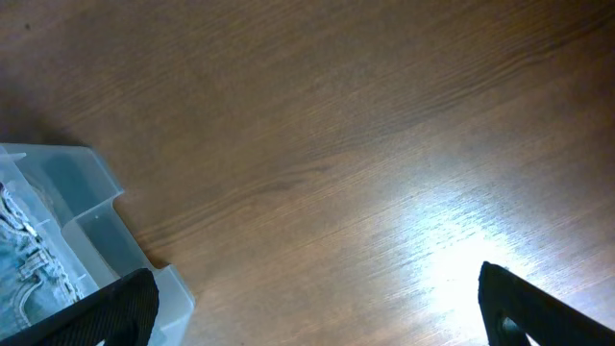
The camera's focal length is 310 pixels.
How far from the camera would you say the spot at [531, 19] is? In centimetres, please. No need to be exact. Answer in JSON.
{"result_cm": 35}
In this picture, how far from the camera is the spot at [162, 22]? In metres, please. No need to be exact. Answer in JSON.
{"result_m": 0.34}
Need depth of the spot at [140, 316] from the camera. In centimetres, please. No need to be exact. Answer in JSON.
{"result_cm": 9}
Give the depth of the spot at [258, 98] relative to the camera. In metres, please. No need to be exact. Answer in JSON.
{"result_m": 0.35}
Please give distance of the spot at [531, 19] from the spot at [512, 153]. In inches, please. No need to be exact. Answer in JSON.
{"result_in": 6}
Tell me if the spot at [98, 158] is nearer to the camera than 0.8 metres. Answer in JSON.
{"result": true}
